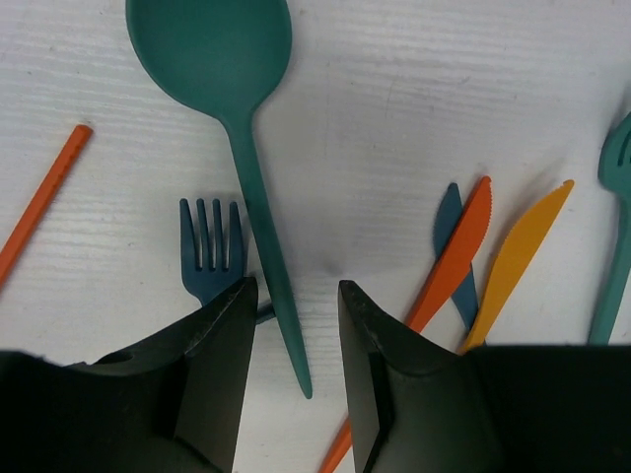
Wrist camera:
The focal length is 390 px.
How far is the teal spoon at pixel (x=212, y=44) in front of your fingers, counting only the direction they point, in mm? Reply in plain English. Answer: Depth-wise, along the approach, the teal spoon at pixel (x=212, y=44) lies in front of the fingers by 28 mm.
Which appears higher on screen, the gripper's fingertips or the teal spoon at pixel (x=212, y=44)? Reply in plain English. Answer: In the shot, the teal spoon at pixel (x=212, y=44) appears higher than the gripper's fingertips.
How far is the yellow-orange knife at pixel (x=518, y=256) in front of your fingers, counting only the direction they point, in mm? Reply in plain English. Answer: Depth-wise, along the approach, the yellow-orange knife at pixel (x=518, y=256) lies in front of the fingers by 12 mm.
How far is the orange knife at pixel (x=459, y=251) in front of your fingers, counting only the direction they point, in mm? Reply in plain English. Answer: Depth-wise, along the approach, the orange knife at pixel (x=459, y=251) lies in front of the fingers by 13 mm.
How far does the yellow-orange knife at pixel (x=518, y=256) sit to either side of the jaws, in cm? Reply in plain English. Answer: The lateral offset of the yellow-orange knife at pixel (x=518, y=256) from the gripper fingertips is 8.8 cm to the right.
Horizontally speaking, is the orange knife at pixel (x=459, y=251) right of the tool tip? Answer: yes
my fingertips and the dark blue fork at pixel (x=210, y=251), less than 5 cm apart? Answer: yes
